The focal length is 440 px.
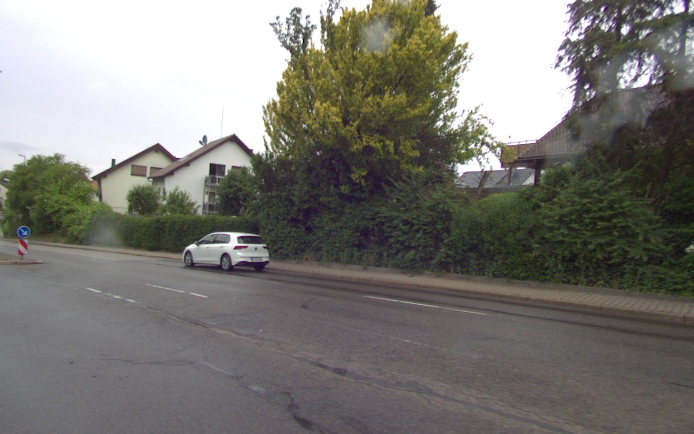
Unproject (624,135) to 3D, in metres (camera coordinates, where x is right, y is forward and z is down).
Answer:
(7.57, 12.63, -2.17)

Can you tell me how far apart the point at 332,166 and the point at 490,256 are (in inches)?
292

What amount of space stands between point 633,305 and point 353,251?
32.2 ft

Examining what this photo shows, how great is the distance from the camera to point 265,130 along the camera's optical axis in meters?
20.7

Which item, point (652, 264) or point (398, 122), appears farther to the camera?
point (398, 122)

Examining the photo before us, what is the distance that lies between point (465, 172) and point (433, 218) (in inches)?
96.6

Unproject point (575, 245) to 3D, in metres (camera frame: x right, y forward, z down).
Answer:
(6.21, 12.48, 0.75)

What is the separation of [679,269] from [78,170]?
52.1m

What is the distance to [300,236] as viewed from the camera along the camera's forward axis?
1969 centimetres

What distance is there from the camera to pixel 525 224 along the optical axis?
44.5 ft

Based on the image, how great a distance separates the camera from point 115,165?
54.9 metres

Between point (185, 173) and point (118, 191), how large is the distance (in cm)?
1666

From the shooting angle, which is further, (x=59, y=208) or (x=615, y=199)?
(x=59, y=208)

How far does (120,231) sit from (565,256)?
29.6 m

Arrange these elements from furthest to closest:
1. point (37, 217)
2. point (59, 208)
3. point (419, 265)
point (37, 217), point (59, 208), point (419, 265)

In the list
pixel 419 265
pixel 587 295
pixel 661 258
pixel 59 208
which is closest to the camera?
pixel 587 295

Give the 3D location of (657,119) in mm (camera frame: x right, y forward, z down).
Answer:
(7998, 11972, -2447)

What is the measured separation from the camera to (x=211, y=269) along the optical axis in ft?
54.7

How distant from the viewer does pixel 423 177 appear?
1661 cm

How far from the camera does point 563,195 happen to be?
12.5 metres

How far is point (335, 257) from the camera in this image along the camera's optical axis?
18258 mm

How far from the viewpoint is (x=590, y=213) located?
1224 centimetres

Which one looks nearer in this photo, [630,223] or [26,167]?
[630,223]
